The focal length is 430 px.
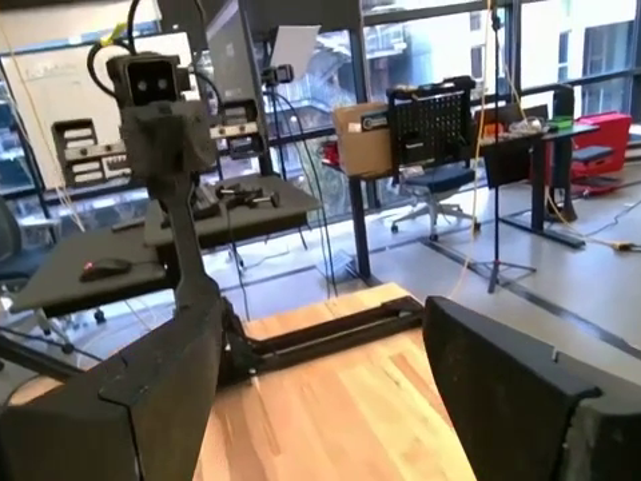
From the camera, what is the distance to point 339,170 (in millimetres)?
2687

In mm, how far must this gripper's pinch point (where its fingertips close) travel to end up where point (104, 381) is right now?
59

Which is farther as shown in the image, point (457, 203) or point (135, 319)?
point (457, 203)

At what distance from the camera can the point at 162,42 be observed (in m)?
2.921

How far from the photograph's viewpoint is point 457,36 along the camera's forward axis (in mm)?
3857

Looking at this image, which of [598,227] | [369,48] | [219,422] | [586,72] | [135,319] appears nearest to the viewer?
[219,422]

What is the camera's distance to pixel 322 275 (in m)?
2.987

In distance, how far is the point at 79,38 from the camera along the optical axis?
283.9 centimetres

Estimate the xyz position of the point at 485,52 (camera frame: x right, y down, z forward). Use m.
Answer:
(1.404, -1.612, 3.810)

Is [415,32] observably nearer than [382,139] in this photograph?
No

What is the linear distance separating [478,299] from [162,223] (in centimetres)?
197.5

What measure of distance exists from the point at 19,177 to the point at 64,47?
1.018 meters

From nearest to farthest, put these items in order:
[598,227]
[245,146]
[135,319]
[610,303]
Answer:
[245,146]
[610,303]
[135,319]
[598,227]

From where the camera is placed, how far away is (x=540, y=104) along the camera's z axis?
4449 mm

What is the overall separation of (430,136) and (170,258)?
1.738 metres

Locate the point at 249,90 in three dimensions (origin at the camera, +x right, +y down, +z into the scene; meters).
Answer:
(-0.182, -0.379, 1.079)

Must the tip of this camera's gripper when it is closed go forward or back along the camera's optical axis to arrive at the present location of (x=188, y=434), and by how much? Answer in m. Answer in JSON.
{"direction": "back", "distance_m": 0.031}

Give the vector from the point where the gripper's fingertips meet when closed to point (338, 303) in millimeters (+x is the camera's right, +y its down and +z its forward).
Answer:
(32, 109, 768)

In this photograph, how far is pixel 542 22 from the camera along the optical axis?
424.1cm

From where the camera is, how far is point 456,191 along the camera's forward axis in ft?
11.725

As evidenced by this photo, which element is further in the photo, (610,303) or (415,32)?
(415,32)

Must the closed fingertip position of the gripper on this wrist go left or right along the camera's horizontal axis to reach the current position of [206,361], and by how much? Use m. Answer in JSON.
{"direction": "left", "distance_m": 0.026}

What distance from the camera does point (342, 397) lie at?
0.634m

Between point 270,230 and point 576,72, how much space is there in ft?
15.220

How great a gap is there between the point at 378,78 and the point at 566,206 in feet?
5.989

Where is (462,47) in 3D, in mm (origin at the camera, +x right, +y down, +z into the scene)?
(1241, -1701, 3896)

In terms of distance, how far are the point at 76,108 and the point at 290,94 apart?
1.625m
